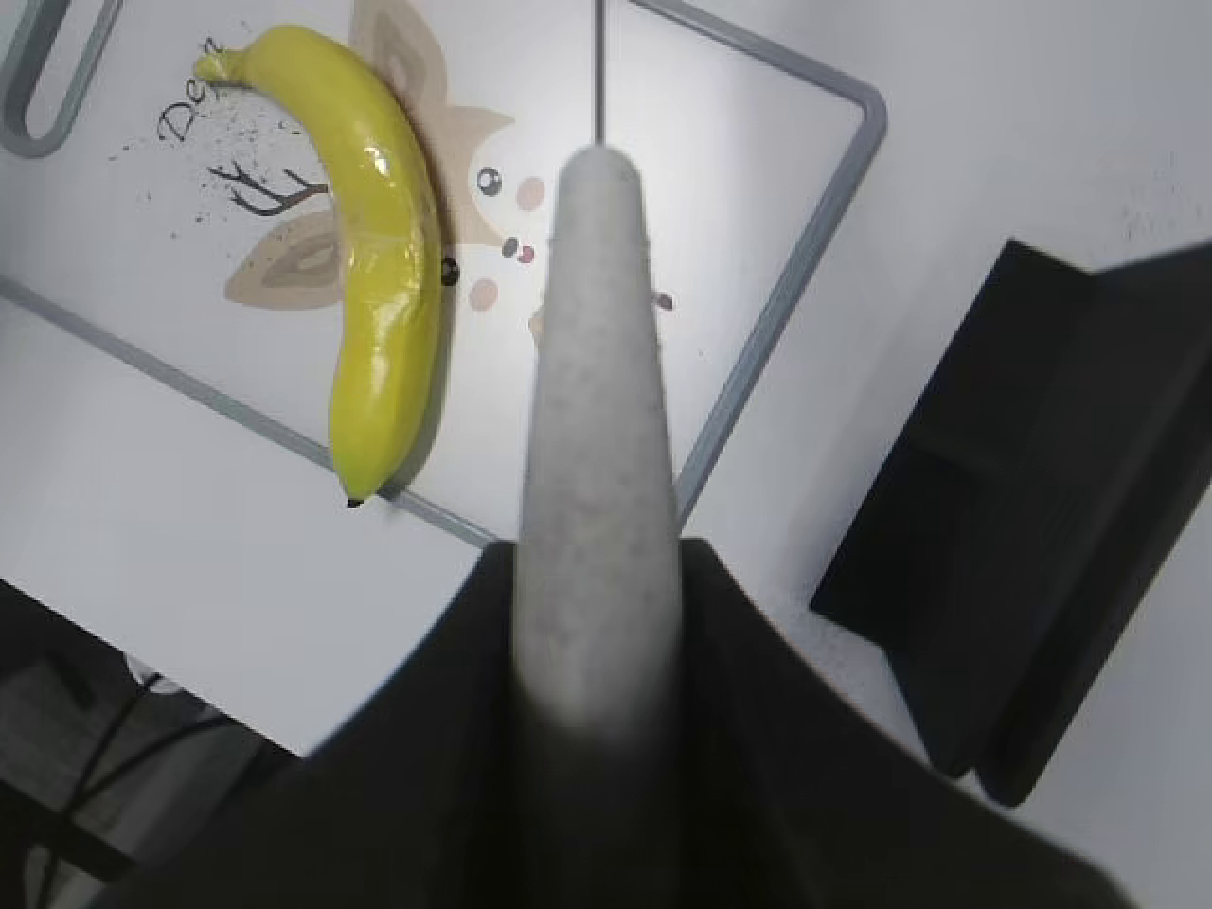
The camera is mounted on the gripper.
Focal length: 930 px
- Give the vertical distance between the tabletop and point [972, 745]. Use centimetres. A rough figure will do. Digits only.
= 11
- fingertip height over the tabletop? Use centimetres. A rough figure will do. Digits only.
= 24
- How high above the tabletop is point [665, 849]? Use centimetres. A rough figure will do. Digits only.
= 28
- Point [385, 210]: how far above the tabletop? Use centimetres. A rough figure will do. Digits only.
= 3
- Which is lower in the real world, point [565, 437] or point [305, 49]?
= point [305, 49]
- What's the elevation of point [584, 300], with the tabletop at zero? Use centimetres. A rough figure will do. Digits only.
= 24
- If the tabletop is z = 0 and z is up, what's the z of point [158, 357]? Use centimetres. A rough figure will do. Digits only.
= 0
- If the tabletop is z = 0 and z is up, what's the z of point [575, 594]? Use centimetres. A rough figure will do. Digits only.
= 27
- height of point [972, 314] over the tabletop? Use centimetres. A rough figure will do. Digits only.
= 0
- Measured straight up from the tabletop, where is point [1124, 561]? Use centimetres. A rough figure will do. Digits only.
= 12
